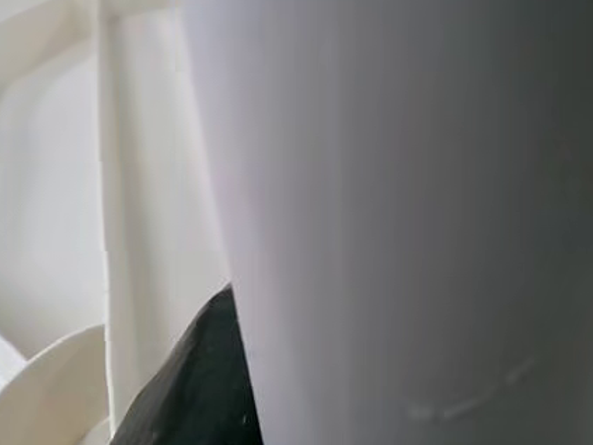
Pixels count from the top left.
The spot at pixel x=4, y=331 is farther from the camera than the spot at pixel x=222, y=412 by 106 mm.
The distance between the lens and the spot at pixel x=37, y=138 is 270 mm.
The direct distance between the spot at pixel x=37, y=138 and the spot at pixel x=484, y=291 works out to 262 mm.
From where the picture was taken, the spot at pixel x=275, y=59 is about 48 mm away.
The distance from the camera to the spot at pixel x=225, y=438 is 58 mm.
